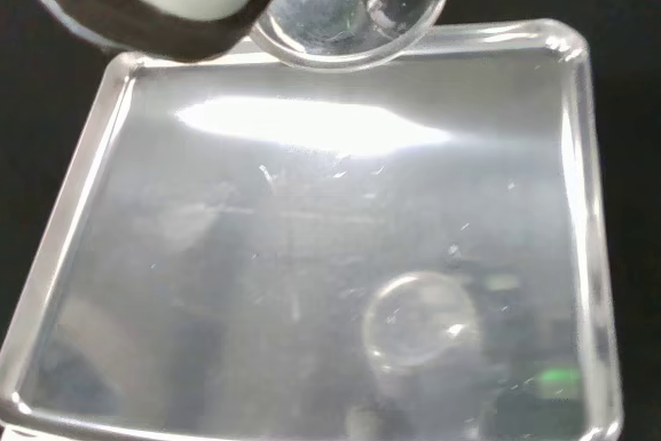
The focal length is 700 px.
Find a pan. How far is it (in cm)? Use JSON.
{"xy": [327, 244], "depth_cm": 23.2}
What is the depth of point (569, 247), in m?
0.21
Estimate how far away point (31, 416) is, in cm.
21.6
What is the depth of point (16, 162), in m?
0.28
